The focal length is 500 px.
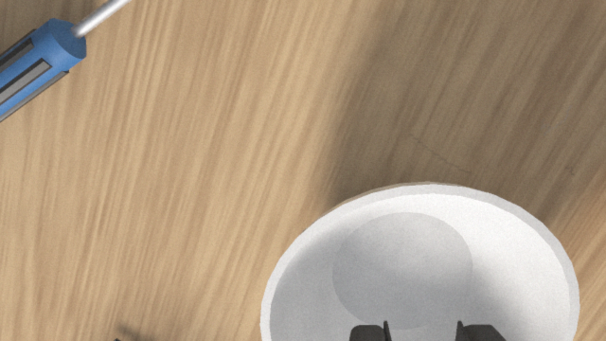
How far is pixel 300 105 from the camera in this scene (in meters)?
0.168

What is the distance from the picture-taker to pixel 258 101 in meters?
0.168

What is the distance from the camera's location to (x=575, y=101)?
0.543 ft

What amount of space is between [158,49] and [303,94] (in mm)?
49

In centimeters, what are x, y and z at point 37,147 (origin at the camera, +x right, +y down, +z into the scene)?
(-9.4, -0.8, 17.6)

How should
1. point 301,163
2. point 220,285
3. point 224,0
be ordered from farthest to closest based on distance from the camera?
point 220,285, point 301,163, point 224,0

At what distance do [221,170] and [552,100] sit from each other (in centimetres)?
11.6

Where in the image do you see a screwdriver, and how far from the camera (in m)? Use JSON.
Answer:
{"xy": [45, 57], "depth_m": 0.149}

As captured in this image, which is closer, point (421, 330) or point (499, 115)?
point (499, 115)

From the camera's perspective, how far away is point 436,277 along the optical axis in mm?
189

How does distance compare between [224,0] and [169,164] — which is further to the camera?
[169,164]

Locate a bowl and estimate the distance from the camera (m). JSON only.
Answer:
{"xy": [422, 270], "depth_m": 0.188}

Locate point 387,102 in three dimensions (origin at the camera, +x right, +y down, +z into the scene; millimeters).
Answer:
(29, -23, 167)

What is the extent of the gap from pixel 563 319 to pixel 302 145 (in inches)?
4.05

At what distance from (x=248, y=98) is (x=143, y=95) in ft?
0.117

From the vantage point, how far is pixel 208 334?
20.7 cm

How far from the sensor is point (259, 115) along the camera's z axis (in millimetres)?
170

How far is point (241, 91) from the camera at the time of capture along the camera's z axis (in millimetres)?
167

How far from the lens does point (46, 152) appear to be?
0.580 feet
